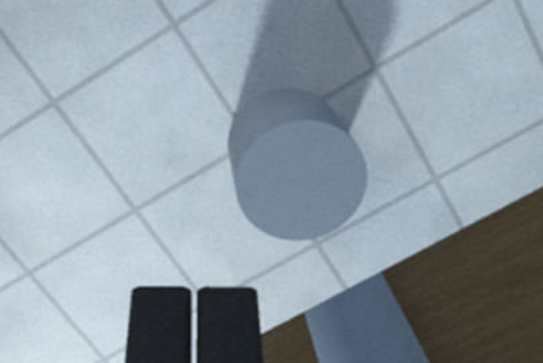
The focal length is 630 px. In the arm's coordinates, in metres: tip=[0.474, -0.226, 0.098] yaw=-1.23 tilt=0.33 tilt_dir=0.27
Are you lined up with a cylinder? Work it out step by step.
Cylinder: pixel (295, 165)
Where the gripper would land: (188, 147)
Error right in the picture ≈ 0.027 m
Error up in the picture ≈ 0.006 m (measured in the arm's xy plane; from this camera angle, the point appears below the landing spot)
Picture right, in the arm's axes = (cos(yaw), sin(yaw)) = (cos(-1.23), sin(-1.23)) = (0.334, -0.942)
Picture up, in the arm's axes = (-sin(yaw), cos(yaw)) = (0.942, 0.334)
Move = error right × picture right + error up × picture up = 0.027 × (0.334, -0.942) + 0.006 × (0.942, 0.334) = (0.015, -0.023) m
Target = tip + move = (0.474, -0.226) + (0.015, -0.023) = (0.489, -0.249) m
Distance to move = √(0.015² + (-0.023)²) = 0.027 m
Lined up (within 0.02 m)? 0.027 ≥ 0.02, so no
